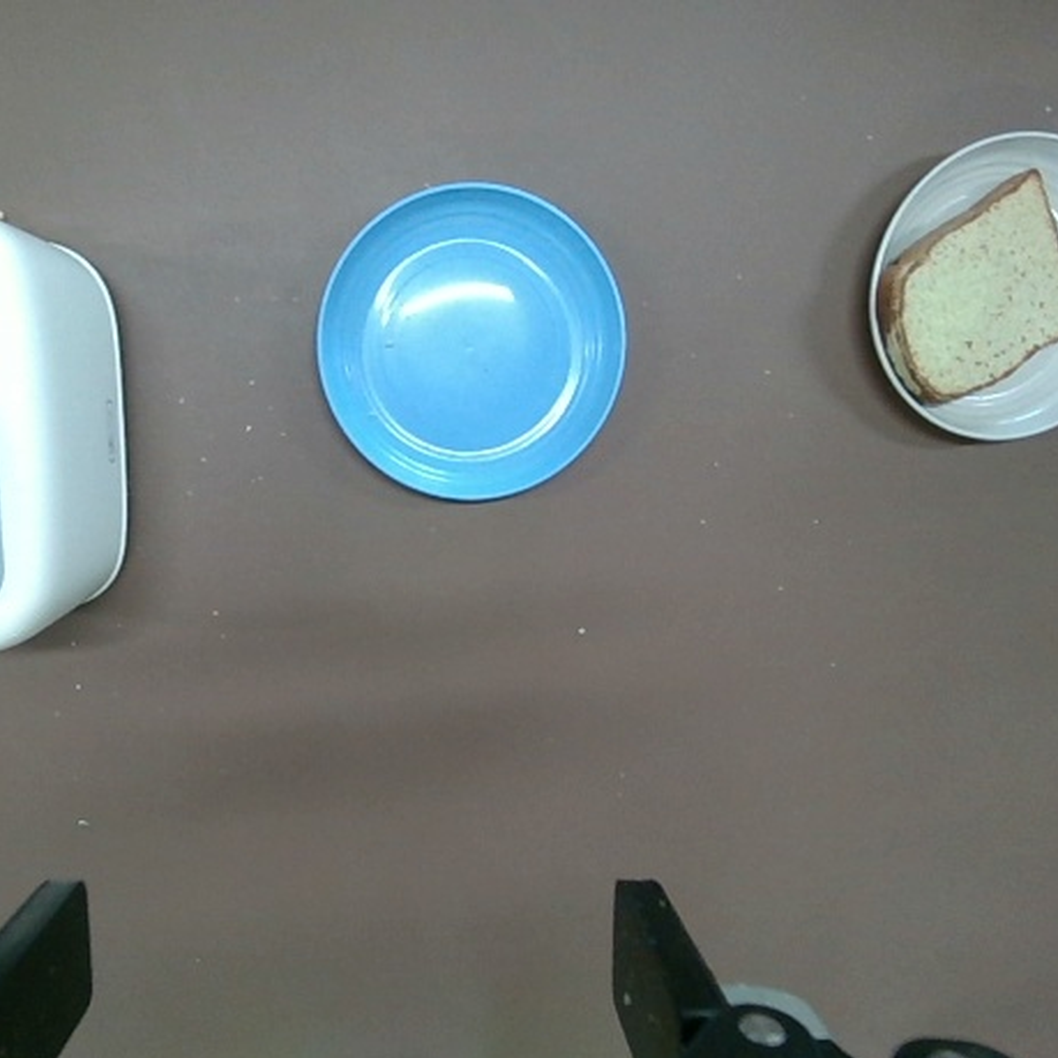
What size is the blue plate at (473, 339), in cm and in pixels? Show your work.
Physical size: about 19.7 cm
Edges: (361, 451), (581, 231)
Size in pixels = sqrt((581 - 361)^2 + (451 - 231)^2) = 311 px
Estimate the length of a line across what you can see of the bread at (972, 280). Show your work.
Physical size: about 10.7 cm
Edges: (940, 227), (1022, 360)
Size in pixels = sqrt((1022 - 940)^2 + (360 - 227)^2) = 156 px
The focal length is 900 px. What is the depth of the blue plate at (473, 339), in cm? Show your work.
Depth = focal length * physical size / size in pixels = 900 * 19.7 / 311 = 57.0 cm
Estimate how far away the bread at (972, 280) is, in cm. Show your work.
Depth = focal length * physical size / size in pixels = 900 * 10.7 / 156 = 61.7 cm
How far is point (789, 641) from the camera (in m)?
0.652
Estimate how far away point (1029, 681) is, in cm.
67.2
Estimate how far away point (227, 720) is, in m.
0.631
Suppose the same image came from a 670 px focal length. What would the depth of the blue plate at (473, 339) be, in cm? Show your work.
Depth = focal length * physical size / size in pixels = 670 * 19.7 / 311 = 42.4 cm
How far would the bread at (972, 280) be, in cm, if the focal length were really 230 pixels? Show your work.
Depth = focal length * physical size / size in pixels = 230 * 10.7 / 156 = 15.8 cm
